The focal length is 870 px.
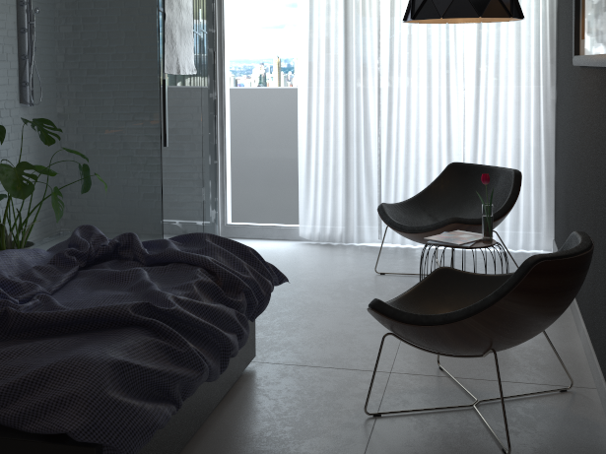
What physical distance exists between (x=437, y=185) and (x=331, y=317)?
1539mm

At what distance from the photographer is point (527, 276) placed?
304 centimetres

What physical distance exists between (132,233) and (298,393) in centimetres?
96

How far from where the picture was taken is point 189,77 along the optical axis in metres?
6.06

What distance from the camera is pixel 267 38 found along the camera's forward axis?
21.6 feet

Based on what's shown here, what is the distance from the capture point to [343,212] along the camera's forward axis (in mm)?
6601

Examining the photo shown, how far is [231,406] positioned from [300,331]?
3.32ft

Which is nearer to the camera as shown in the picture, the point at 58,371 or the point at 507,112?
the point at 58,371

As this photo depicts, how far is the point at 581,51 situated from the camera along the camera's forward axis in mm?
4347

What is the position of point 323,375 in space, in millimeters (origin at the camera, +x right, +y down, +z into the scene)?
(88, 643, 3901)

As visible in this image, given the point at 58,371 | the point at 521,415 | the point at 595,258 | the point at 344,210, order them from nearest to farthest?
the point at 58,371 < the point at 521,415 < the point at 595,258 < the point at 344,210

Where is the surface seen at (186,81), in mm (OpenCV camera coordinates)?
(-815, -1019, 6005)

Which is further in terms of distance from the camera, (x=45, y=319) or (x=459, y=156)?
(x=459, y=156)

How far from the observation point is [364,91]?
6329mm

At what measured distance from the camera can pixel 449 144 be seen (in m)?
6.29

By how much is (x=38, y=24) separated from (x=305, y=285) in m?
2.46

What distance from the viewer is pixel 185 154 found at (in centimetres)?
606

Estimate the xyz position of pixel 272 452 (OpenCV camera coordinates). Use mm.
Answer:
(-110, 785, 3158)

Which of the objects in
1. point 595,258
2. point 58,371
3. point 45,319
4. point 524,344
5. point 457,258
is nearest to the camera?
point 58,371

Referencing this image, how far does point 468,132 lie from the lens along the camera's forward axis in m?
6.30

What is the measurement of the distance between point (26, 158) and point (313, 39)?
2.24 meters

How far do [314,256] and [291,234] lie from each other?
0.60 m
